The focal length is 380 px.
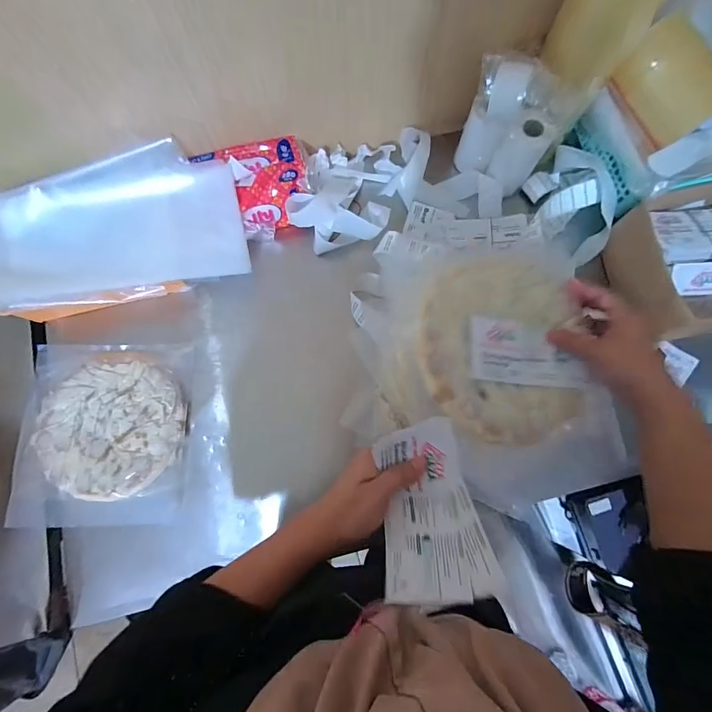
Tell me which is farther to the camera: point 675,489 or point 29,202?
point 29,202

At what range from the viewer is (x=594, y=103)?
1.769 feet

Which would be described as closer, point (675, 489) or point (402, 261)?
point (675, 489)

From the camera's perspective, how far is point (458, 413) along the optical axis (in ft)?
1.21

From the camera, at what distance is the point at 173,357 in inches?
22.22

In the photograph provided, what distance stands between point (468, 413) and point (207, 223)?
460 millimetres

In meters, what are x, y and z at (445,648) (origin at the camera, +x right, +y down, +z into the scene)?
(0.053, 0.175, 0.230)

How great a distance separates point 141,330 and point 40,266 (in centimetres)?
15.8

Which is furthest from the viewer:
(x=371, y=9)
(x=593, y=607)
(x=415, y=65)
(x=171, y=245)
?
(x=593, y=607)

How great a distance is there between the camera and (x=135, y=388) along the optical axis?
0.55 m

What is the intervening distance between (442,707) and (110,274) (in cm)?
62.9

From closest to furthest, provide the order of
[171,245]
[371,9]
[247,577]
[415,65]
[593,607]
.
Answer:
1. [247,577]
2. [371,9]
3. [415,65]
4. [171,245]
5. [593,607]

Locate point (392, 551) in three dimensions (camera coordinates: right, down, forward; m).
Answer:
(0.031, 0.166, 0.327)

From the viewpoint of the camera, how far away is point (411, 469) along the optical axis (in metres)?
0.33

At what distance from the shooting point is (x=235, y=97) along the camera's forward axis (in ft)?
1.64

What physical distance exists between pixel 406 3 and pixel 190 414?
1.889ft

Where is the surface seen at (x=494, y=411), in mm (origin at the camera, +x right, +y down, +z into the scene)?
(134, 53, 370)

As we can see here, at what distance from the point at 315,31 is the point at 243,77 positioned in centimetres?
10.4

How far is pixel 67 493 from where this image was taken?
51.5cm

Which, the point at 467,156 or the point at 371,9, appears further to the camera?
the point at 467,156

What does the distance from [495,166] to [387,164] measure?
0.536 ft

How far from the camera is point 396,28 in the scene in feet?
1.49

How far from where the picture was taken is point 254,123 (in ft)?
1.77
